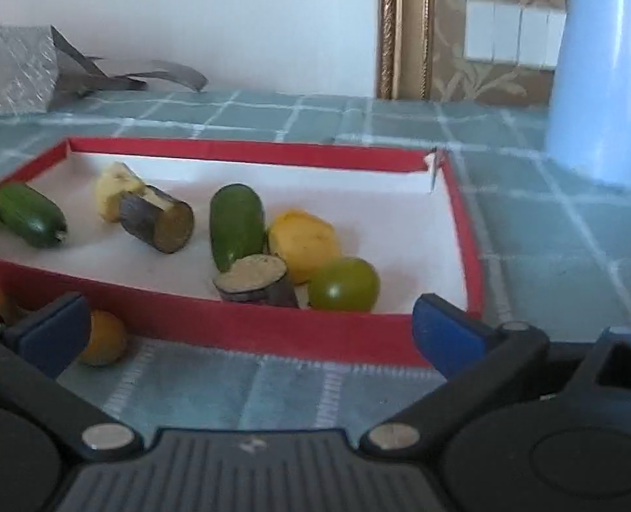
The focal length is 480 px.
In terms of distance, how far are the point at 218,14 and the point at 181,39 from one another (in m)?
0.082

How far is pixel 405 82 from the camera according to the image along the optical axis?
0.681 meters

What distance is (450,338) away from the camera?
4.51 inches

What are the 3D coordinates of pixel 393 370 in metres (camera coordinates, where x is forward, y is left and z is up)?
(0.221, -0.037, -0.054)

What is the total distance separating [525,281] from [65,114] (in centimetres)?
55.2

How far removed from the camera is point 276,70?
2.577 feet

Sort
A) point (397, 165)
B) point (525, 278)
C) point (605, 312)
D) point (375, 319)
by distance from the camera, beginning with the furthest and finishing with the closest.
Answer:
point (397, 165) > point (525, 278) > point (605, 312) > point (375, 319)

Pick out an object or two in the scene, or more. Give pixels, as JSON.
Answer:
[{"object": "yellow fruit", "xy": [102, 338]}]

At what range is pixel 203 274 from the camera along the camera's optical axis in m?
0.277

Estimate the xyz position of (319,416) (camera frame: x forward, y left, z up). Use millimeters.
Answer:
(199, -3, -68)

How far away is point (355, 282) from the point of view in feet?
0.750

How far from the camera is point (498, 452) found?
2.27 inches

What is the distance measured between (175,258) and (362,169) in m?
0.159

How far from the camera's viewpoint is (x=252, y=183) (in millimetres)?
374

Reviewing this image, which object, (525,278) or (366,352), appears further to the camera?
(525,278)

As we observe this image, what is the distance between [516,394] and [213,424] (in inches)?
5.59

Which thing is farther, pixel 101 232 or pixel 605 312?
pixel 101 232

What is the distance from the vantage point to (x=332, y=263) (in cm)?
23.9
